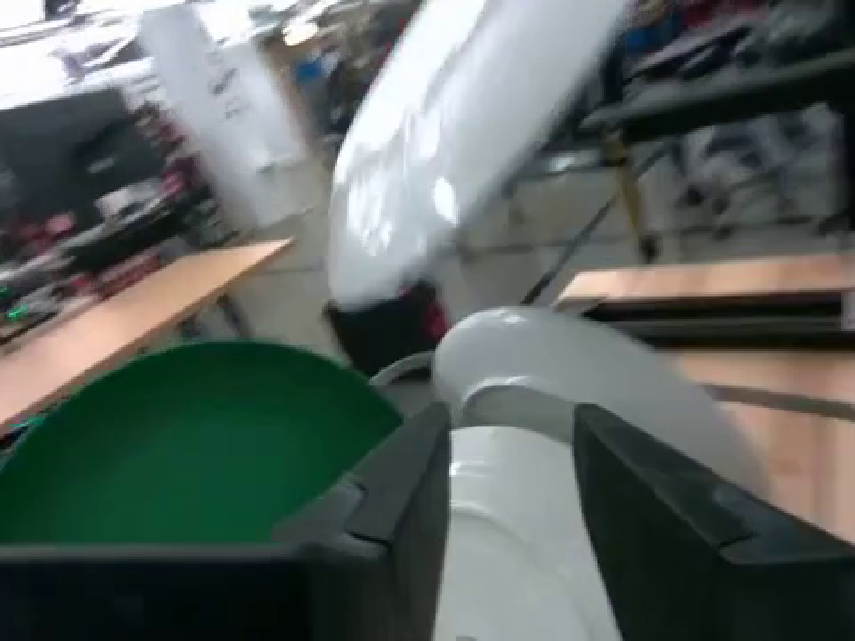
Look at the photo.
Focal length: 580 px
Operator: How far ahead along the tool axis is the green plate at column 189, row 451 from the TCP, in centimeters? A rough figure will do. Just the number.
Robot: 19
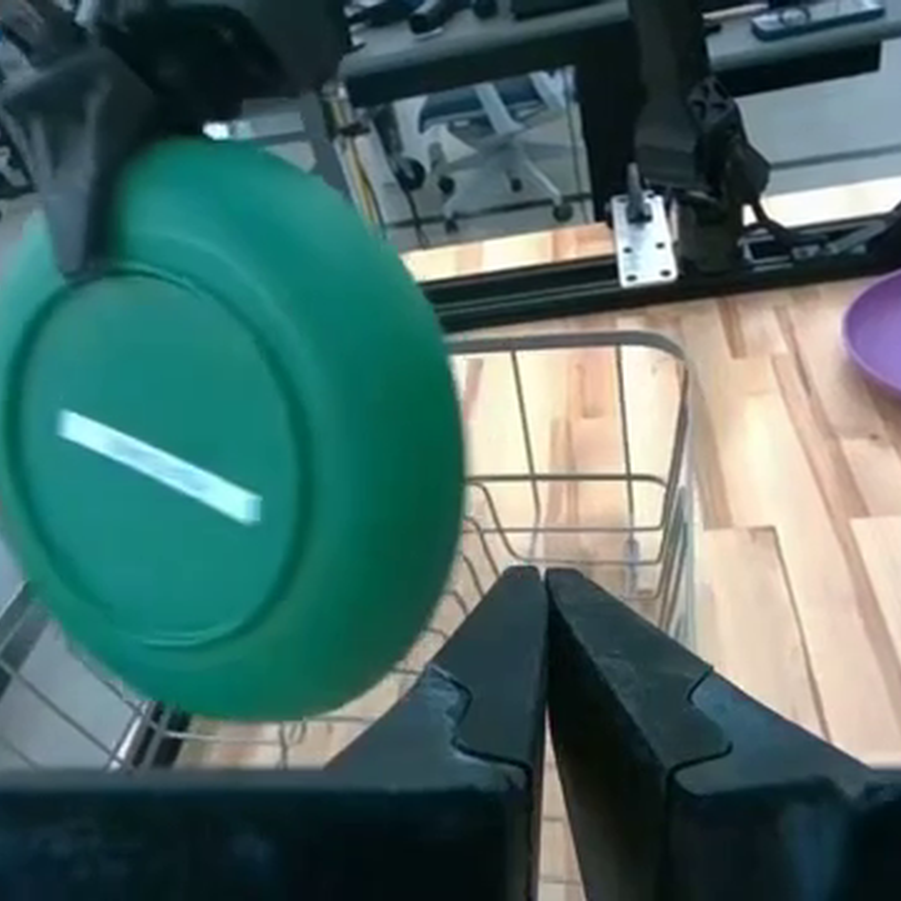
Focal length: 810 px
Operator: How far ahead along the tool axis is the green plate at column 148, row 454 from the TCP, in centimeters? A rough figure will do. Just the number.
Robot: 18
